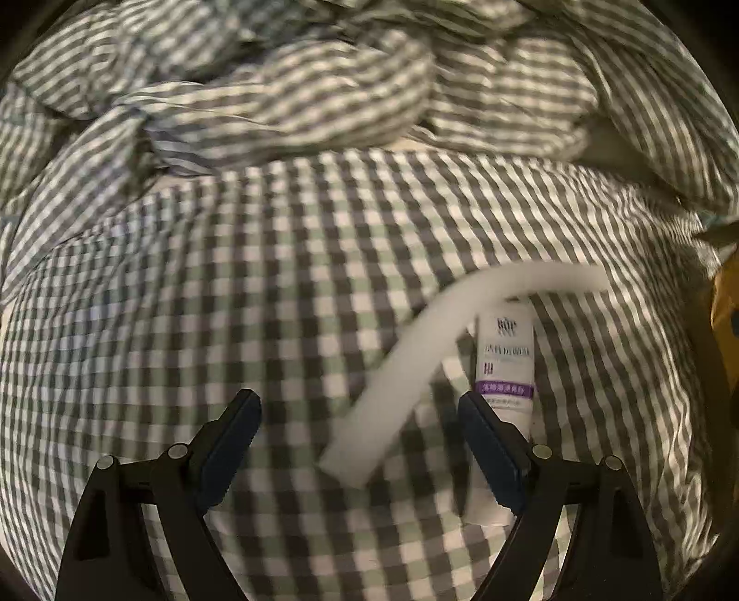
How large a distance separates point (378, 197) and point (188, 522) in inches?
7.51

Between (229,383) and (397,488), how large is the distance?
88mm

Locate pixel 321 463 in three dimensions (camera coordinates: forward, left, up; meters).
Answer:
(0.106, 0.015, -0.060)

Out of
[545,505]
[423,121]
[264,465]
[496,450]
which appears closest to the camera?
[545,505]

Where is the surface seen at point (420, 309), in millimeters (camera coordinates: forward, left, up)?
(143, -31, 4)

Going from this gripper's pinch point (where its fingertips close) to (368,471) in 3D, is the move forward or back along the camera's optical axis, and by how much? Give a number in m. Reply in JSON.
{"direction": "back", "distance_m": 0.026}

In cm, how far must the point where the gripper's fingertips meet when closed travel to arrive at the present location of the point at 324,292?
5.2

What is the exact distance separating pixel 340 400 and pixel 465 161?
20.5cm

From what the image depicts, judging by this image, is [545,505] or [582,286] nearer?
[545,505]

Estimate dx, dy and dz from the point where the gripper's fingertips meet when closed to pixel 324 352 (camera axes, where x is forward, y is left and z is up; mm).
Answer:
(1, 16, 18)

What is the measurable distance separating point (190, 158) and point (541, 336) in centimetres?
28.3

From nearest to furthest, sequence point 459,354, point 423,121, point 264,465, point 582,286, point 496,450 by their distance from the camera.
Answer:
1. point 496,450
2. point 264,465
3. point 459,354
4. point 582,286
5. point 423,121

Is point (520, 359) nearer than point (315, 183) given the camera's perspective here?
Yes

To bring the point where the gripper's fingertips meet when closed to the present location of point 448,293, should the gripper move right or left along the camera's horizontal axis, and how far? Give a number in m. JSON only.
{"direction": "right", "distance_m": 0.043}

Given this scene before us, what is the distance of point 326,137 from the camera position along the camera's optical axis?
18.0 cm

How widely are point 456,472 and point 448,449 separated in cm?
1.1

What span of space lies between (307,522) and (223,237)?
6.30 inches

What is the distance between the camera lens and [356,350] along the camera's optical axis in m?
0.13

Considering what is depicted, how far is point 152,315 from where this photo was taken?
13.6 cm

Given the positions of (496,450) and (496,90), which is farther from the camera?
(496,90)

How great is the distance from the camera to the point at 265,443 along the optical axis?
0.357 feet

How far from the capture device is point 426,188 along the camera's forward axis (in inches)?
7.25

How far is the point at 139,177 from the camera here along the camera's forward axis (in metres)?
0.18

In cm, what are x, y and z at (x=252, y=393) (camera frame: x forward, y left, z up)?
(10.1, 4.0, -2.9)

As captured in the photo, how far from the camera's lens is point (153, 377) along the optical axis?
0.12 metres

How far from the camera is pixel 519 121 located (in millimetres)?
181

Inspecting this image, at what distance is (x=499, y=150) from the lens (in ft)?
0.67
